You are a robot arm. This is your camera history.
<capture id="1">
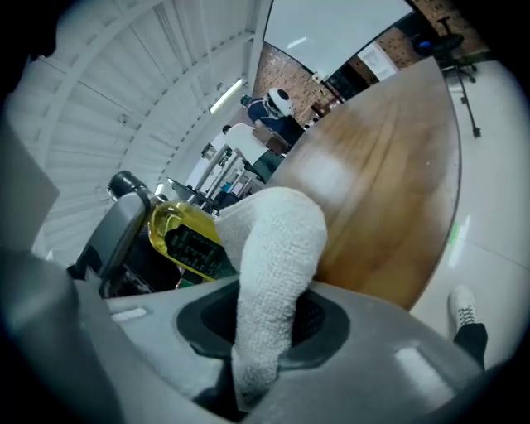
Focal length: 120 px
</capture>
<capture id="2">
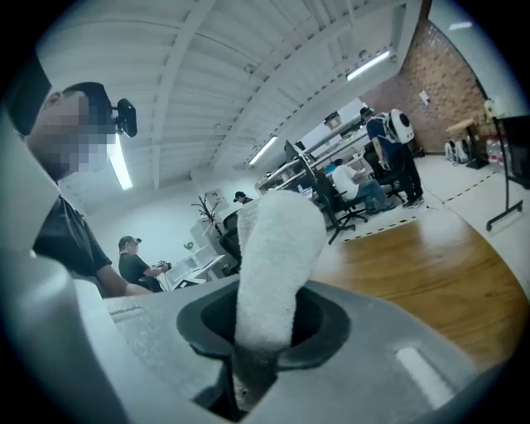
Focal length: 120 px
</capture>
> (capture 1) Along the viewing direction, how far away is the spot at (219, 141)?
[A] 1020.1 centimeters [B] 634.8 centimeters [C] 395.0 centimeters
C
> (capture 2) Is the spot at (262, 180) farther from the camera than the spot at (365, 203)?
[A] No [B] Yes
B
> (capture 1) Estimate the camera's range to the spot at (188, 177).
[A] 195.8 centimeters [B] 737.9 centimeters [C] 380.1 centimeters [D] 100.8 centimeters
C
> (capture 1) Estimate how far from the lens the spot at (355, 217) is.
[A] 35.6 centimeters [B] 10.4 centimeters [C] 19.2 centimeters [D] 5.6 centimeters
B
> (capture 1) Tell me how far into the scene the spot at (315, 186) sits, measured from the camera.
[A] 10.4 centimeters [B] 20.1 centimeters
B
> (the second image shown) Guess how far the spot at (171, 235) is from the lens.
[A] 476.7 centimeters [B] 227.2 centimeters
B
